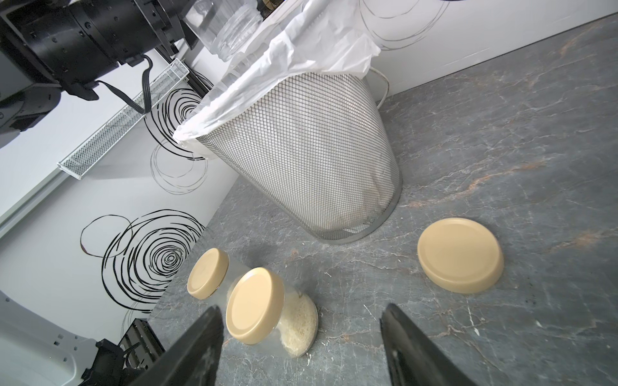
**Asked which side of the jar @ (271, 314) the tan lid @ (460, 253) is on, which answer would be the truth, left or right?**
right

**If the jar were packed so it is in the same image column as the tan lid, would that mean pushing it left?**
no

